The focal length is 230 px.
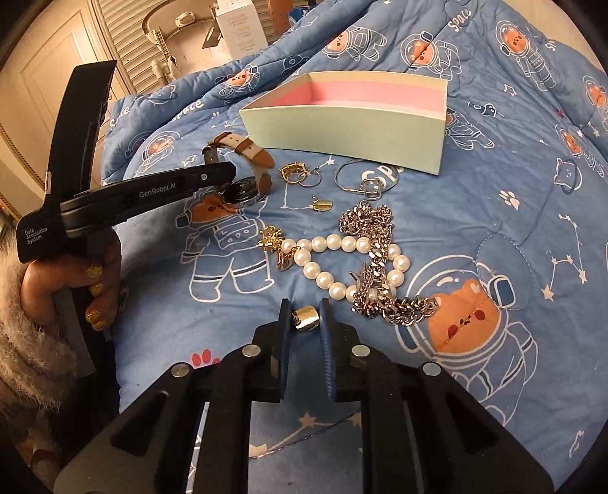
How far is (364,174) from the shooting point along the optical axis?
0.179 meters

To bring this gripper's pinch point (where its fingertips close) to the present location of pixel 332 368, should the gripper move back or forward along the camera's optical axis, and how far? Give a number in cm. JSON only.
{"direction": "back", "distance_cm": 5.9}

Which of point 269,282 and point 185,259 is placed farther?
point 185,259

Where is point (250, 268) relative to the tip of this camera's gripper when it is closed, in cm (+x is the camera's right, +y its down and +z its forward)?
(-3.3, -2.2, 1.1)

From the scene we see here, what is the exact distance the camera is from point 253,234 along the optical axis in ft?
0.521

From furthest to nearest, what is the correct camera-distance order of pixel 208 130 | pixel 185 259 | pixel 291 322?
1. pixel 208 130
2. pixel 185 259
3. pixel 291 322

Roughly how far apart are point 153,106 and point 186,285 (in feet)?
1.273

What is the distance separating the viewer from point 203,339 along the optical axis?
0.113 meters

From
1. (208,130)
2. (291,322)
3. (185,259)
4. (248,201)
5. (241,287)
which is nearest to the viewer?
(291,322)

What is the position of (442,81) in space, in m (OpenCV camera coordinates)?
(0.164, -0.193, 0.187)

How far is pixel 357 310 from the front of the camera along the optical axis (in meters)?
0.115

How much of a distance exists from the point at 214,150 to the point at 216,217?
0.175ft

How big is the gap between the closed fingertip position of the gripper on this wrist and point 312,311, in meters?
0.015

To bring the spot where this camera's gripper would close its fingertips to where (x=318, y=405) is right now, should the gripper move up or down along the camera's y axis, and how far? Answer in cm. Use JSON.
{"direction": "down", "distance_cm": 3.7}

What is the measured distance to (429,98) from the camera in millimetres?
216

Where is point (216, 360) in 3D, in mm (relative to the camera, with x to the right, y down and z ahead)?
(-45, 60, 105)

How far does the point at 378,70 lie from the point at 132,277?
443 millimetres

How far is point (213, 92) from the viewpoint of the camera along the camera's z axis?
341 millimetres

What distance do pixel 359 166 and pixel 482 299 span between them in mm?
140

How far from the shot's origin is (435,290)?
11.2 cm

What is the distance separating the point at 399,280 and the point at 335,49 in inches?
15.61

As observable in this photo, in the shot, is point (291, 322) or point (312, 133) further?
point (312, 133)

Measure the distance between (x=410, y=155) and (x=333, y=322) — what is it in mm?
140

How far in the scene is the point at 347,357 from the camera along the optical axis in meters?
0.074

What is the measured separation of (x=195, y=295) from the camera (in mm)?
133

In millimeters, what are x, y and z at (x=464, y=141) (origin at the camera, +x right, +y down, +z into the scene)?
(166, -107, 181)

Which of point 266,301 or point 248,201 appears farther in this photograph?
point 248,201
